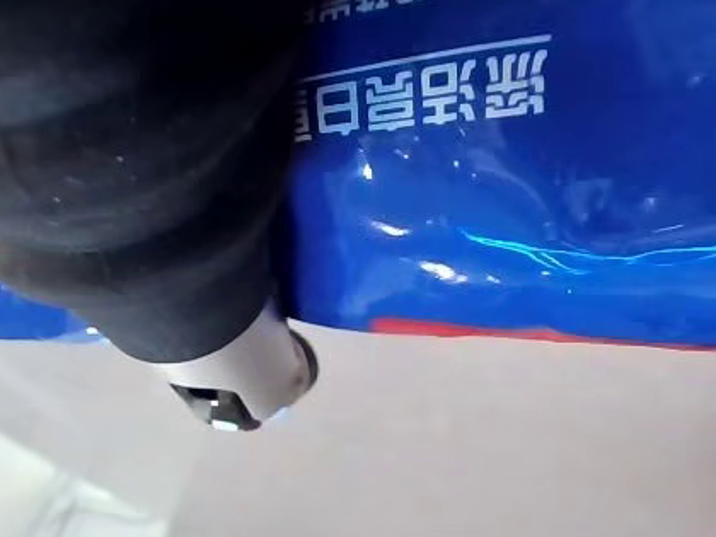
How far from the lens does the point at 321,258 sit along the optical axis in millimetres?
80

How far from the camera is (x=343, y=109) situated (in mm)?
70

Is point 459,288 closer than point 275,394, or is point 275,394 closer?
point 459,288

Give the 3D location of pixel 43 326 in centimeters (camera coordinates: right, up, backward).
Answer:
(-7.2, -1.3, -11.6)

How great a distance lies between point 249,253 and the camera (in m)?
0.070

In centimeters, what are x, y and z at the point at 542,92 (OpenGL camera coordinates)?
(2.1, 2.0, -6.1)

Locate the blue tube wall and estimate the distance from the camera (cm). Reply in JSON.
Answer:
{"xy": [580, 115], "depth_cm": 6.0}

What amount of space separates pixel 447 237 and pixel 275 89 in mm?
30

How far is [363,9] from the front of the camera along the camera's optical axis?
0.065 meters

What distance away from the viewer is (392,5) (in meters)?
0.064

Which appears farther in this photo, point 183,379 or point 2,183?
point 183,379

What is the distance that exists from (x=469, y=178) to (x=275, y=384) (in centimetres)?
5.4

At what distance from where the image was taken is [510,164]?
65mm

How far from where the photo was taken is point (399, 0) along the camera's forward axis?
63 millimetres

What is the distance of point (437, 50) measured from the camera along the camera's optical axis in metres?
0.063

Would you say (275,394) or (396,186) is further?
(275,394)

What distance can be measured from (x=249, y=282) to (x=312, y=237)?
0.012 meters

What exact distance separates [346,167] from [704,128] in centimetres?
4.2
